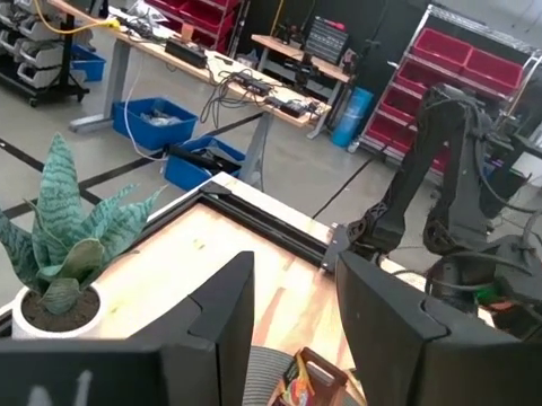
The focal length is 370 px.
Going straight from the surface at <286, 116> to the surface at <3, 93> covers 2.20m.
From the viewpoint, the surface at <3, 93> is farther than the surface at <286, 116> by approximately 0.70m.
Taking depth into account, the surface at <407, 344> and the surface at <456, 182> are 0.53m apart.
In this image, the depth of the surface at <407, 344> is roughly 0.06m.
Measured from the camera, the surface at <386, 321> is 0.07m away.
